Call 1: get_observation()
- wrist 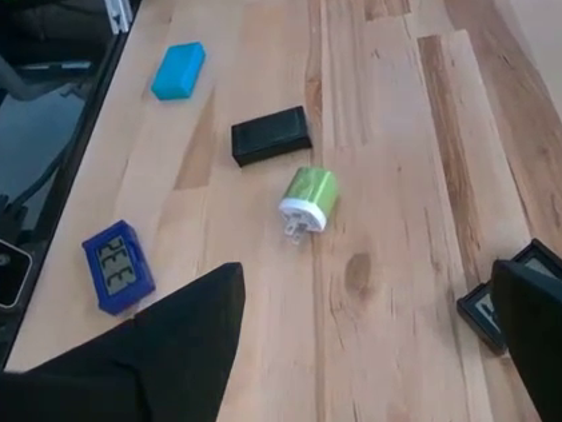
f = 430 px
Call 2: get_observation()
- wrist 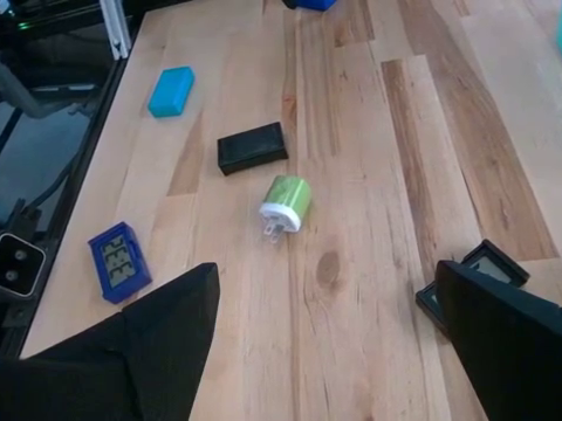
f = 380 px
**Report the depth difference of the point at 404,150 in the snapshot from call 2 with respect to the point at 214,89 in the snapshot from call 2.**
-11.2 centimeters.

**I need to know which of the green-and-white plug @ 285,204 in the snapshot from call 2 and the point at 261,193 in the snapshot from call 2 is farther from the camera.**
The point at 261,193 in the snapshot from call 2.

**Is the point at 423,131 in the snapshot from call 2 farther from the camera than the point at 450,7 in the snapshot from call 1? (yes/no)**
No.

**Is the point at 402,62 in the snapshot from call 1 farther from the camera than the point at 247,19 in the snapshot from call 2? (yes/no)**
No.

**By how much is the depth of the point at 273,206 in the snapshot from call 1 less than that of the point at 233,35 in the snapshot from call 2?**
15.0 centimeters.

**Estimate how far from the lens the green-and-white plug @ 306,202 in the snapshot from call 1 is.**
28.3 centimeters.

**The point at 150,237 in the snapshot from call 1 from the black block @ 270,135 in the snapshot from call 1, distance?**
12.1 centimeters.

